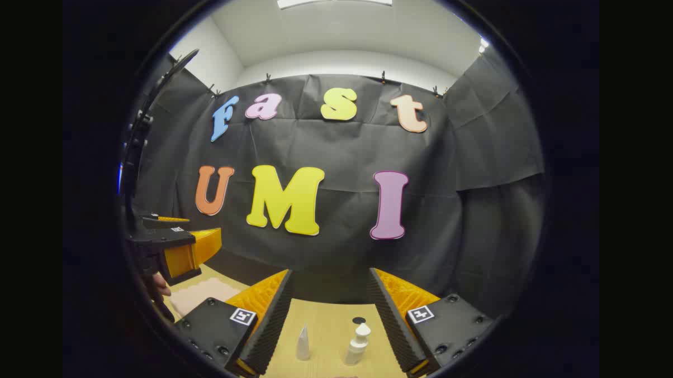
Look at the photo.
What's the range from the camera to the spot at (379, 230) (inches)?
28.9 inches.
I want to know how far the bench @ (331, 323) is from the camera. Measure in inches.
21.3 inches.
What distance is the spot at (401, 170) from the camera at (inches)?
30.8 inches.
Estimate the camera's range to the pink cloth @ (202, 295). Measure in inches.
19.9 inches.
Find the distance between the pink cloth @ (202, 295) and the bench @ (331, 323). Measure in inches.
23.2 inches.
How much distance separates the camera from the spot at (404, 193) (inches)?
30.4 inches.
